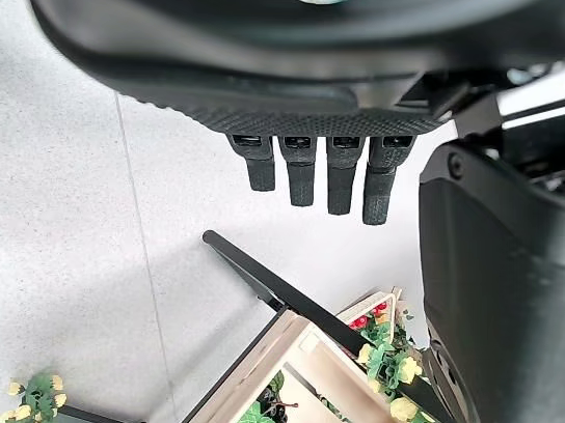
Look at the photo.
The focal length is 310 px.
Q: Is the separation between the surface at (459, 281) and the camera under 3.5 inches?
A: Yes.
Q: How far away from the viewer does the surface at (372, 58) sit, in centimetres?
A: Estimated at 4.9 centimetres.
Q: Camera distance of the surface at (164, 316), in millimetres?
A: The surface at (164, 316) sits about 748 millimetres away.
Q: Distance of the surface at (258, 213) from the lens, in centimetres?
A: 83.3 centimetres or so.
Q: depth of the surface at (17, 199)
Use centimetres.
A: I'd estimate 53.2 centimetres.
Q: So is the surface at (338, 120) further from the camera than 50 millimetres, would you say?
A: Yes.
